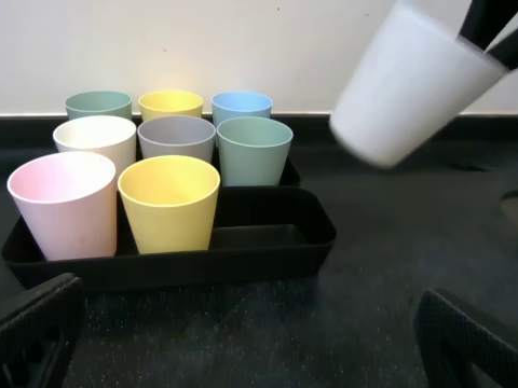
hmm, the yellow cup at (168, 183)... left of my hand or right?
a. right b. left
b
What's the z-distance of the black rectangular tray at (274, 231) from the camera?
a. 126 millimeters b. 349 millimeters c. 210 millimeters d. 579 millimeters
b
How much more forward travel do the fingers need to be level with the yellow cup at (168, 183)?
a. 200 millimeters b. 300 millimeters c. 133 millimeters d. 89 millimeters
a
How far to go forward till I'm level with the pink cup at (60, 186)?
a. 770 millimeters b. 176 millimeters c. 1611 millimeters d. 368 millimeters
b
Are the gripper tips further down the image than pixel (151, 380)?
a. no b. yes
a
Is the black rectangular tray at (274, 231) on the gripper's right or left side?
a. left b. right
b
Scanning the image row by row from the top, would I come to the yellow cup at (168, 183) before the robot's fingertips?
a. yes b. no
a
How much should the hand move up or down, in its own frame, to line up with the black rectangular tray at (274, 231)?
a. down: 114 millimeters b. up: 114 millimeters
a
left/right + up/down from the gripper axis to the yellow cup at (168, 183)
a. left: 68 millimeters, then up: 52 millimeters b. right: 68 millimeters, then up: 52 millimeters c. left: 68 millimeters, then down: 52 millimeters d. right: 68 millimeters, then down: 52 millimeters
c
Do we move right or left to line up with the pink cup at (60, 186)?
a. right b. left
b
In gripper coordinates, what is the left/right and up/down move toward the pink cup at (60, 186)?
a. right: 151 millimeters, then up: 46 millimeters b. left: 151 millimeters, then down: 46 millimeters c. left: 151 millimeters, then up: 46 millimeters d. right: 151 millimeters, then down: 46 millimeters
b
